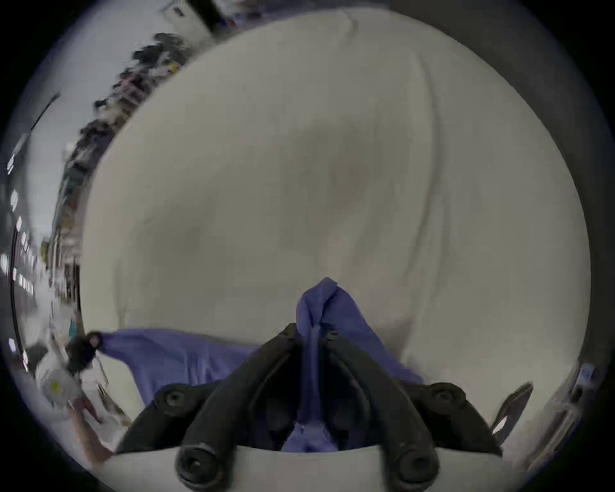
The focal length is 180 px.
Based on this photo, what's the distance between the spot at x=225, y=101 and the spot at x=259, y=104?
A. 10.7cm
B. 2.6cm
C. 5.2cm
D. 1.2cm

A

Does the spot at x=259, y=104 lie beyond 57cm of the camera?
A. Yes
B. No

B

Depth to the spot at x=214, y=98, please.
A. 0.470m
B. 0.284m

B

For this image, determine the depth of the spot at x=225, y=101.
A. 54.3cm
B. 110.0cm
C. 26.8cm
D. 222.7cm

C

